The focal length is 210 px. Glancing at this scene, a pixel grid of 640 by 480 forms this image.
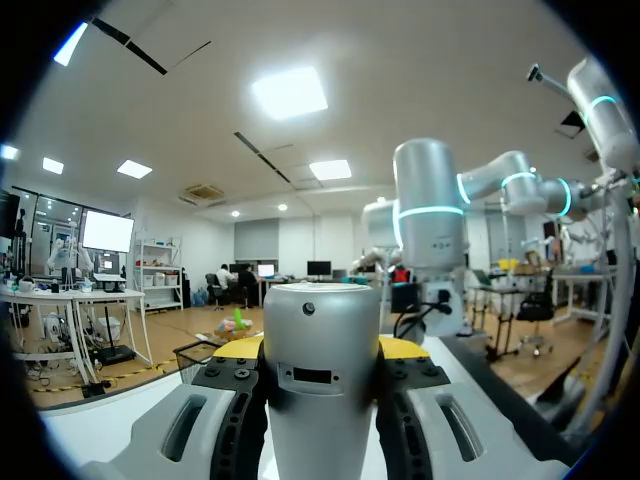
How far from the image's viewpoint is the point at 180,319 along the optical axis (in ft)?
10.23

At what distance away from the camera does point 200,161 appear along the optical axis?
8.805 feet

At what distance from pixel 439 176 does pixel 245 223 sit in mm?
5876

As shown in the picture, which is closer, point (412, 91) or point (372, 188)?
point (412, 91)

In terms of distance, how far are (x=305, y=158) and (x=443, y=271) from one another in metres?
3.13

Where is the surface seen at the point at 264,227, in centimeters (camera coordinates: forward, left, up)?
(550.0, 161.2, 52.1)

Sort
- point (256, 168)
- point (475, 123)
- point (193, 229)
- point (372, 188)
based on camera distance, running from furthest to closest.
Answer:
point (193, 229) > point (372, 188) > point (256, 168) > point (475, 123)

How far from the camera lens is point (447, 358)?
403 millimetres

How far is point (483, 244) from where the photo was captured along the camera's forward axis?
415.4 cm

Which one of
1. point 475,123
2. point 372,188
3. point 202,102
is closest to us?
point 202,102

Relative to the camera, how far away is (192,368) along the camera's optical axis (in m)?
0.22

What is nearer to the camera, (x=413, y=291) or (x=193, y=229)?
(x=413, y=291)

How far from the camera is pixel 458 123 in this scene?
6.248 feet

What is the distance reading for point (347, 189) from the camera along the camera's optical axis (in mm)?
4089

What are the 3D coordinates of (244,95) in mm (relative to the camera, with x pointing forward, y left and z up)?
(1609, 803, 1517)

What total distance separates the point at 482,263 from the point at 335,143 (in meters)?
4.38

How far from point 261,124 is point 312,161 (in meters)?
1.15

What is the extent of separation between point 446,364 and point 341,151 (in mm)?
2972

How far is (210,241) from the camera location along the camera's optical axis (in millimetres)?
5154

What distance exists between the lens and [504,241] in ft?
11.69

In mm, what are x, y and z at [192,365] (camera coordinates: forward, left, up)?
(219, 184, -165)

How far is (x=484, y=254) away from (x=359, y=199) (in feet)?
11.18

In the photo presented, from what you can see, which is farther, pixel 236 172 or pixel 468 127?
pixel 236 172
